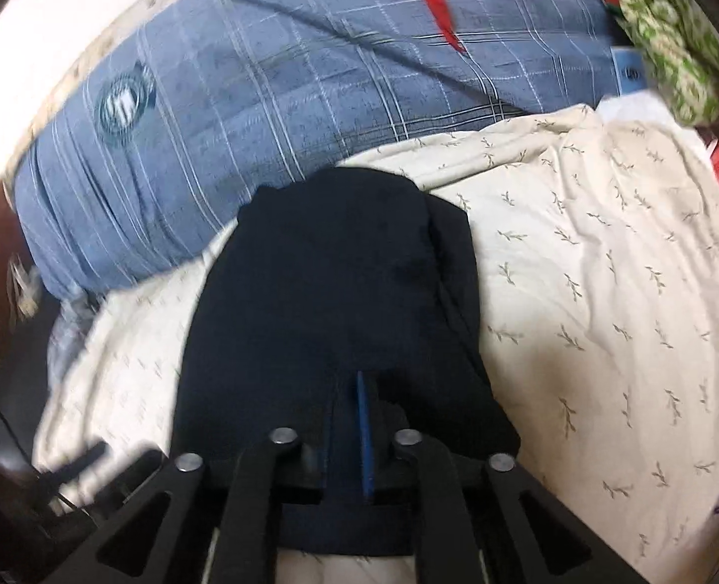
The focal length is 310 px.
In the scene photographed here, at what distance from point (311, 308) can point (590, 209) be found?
259 millimetres

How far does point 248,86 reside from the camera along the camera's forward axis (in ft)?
1.136

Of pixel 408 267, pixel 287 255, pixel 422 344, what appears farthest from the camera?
pixel 287 255

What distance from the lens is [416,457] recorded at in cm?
6.9

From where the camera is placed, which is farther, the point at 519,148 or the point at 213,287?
the point at 519,148

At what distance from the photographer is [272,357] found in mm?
174

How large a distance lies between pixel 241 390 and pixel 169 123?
1.446 feet

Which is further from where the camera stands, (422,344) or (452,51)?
(452,51)

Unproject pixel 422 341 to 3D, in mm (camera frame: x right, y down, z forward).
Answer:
(32, 25, 151)

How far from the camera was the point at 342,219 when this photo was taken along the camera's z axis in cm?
23.0

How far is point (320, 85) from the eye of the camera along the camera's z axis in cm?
34.7

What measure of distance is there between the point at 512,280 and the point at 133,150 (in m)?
0.570

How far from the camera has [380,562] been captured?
133 mm

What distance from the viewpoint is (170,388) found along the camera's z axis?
272mm

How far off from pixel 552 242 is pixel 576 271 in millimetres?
36

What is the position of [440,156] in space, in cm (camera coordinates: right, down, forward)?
(10.1, -16.7, 34.3)

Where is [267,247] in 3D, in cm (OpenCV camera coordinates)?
(-7.5, -3.7, 23.9)

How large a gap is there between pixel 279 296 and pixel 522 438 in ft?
0.605

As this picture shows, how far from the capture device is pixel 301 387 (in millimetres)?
157

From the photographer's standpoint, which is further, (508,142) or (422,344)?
(508,142)

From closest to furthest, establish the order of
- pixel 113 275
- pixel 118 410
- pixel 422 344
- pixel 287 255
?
pixel 422 344 < pixel 287 255 < pixel 118 410 < pixel 113 275

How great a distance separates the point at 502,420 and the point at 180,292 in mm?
437

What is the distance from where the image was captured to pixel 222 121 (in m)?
0.368
